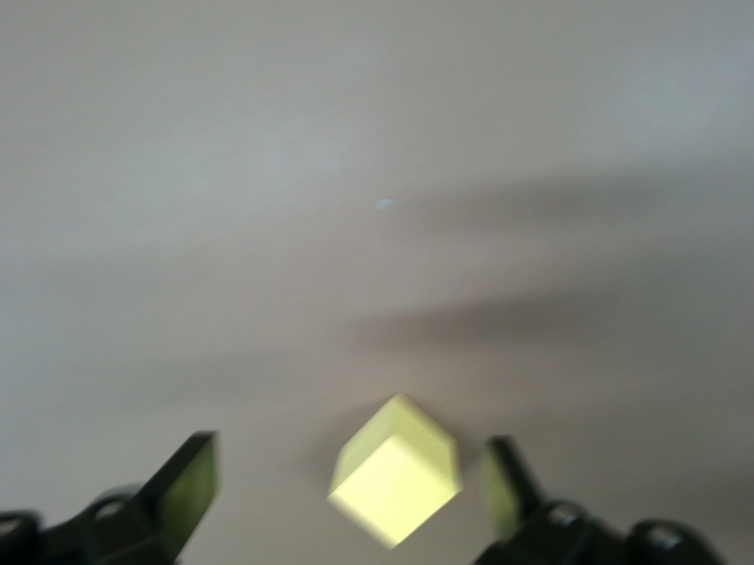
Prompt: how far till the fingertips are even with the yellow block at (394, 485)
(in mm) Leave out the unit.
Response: 132

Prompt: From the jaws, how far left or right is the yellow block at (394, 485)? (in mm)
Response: right by 19

